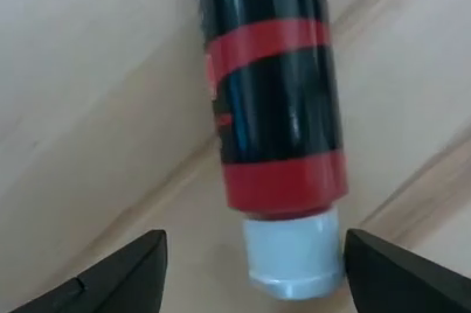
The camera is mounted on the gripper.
Centering the tool tip on the red-and-black paint tube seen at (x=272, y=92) calls for a sideways translation of 0.2 cm right.
